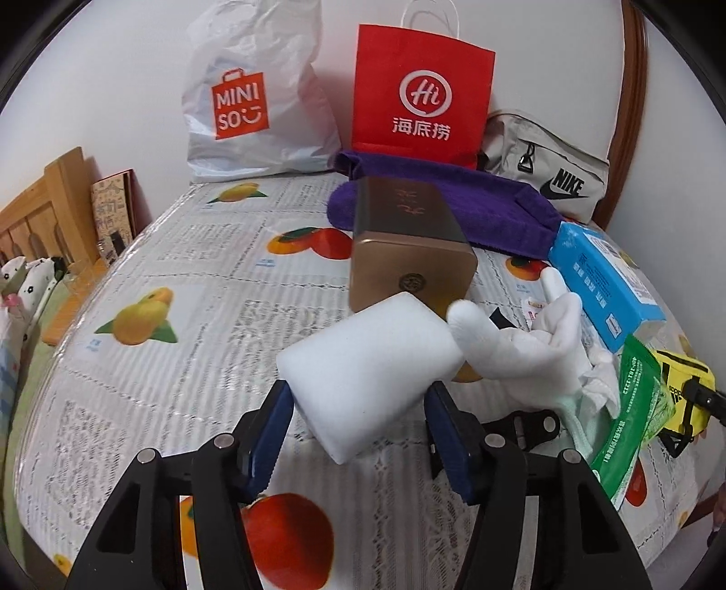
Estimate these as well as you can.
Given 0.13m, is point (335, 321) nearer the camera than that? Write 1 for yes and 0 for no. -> 0
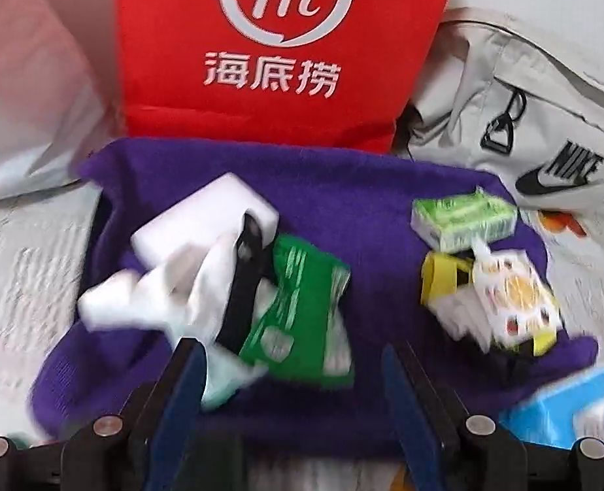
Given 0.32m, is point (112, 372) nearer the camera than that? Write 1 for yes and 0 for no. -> 1
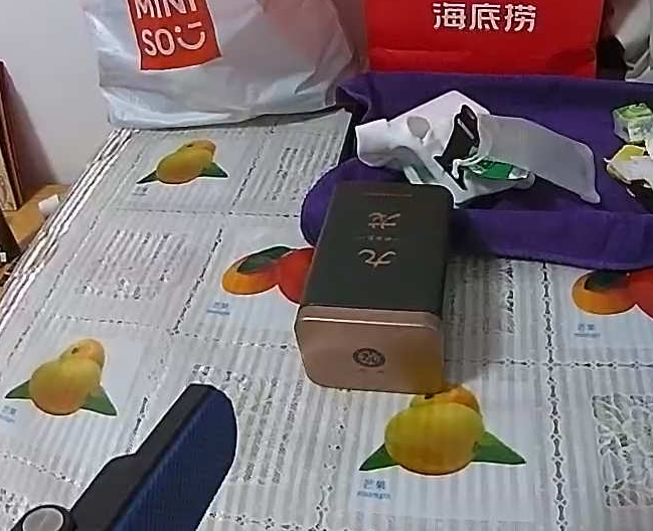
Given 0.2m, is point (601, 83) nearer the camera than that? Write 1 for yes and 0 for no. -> 0
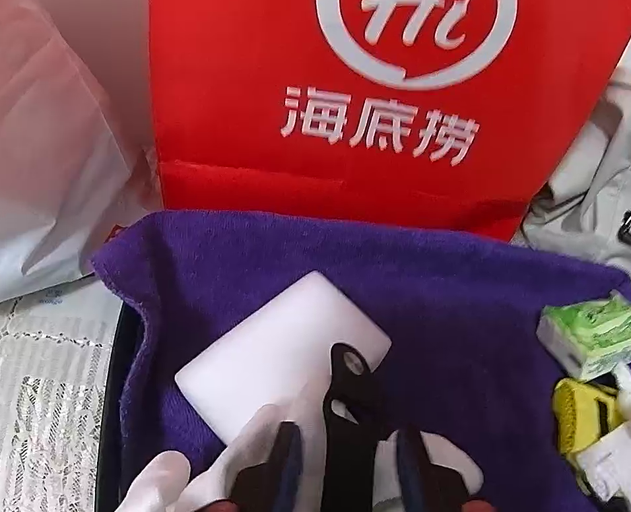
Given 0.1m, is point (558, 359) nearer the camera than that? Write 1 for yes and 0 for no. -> 0
